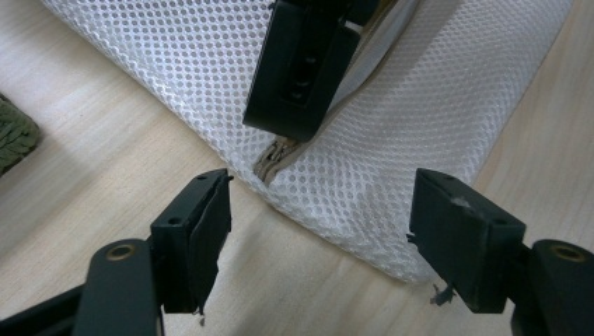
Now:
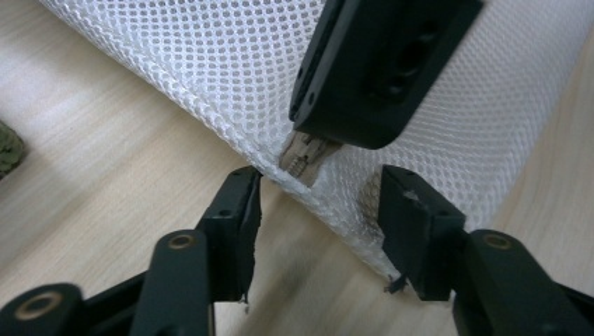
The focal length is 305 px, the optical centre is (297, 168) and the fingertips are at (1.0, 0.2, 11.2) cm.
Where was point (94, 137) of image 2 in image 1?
[102, 123]
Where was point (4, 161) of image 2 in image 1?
[23, 144]
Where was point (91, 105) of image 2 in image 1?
[99, 94]
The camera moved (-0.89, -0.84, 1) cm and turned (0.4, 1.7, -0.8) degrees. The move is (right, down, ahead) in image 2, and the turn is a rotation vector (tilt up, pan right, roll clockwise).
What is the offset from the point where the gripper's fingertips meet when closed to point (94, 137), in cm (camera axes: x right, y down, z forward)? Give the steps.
In image 1: (102, 123)
Lens distortion: small
Without the rotation = (102, 123) rotated by (-0.4, -1.7, 0.8) degrees = (90, 121)
Parallax in y = 121 - 137 = -16 px
Pixels from centre = 121 - 168 = -47 px
Depth = (focal length * move down - pixels from centre * move ahead) / parallax = (305 * (-0.84) - (-47) * 1) / (-16) = (-256.2 - (-47)) / (-16) = -209.2 / (-16) = 13.1 cm
Right of the camera = (x - centre x) * depth / focal length = (94 - 297) * 13.1 / 305 = -8.7 cm
Down from the camera = (y - centre y) * depth / focal length = (137 - 168) * 13.1 / 305 = -1.3 cm
From the fingertips = (right, down, depth) - fingertips = (-8.7, -1.3, 13.1) - (1.0, 0.2, 11.2) = (-9.7, -1.5, 1.9) cm
Would the fingertips close on that exact spot? no
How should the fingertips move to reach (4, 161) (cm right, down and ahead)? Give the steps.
In image 1: (23, 144)
Lens distortion: small
Without the rotation = (23, 144) rotated by (-0.4, -1.7, 0.8) degrees = (7, 142)
Parallax in y = 142 - 161 = -19 px
Pixels from centre = 142 - 168 = -26 px
Depth = (focal length * move down - pixels from centre * move ahead) / parallax = (305 * (-0.84) - (-26) * 1) / (-19) = (-256.2 - (-26)) / (-19) = -230.2 / (-19) = 12.1 cm
Right of the camera = (x - centre x) * depth / focal length = (4 - 297) * 12.1 / 305 = -11.6 cm
Down from the camera = (y - centre y) * depth / focal length = (161 - 168) * 12.1 / 305 = -0.3 cm
From the fingertips = (right, down, depth) - fingertips = (-11.6, -0.3, 12.1) - (1.0, 0.2, 11.2) = (-12.6, -0.5, 0.9) cm
Would the fingertips close on that exact spot? no
